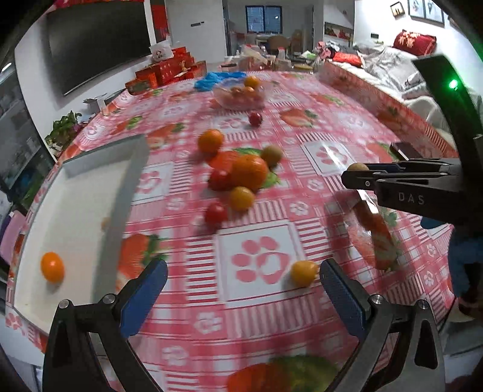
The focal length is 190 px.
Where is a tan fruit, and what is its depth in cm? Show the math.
Pixel: (272, 154)
Endpoints: (266, 146), (278, 163)
Apparent span = √((278 − 266)² + (163 − 146)²) = 21 px
Real span ≈ 2.5 cm
Depth = focal length × real span ÷ apparent span = 190 × 2.5 ÷ 21 = 22.6 cm
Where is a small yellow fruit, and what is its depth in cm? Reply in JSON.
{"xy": [303, 273], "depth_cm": 12.9}
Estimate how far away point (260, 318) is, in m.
0.12
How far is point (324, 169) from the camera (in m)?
0.22
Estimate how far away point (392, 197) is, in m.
0.10
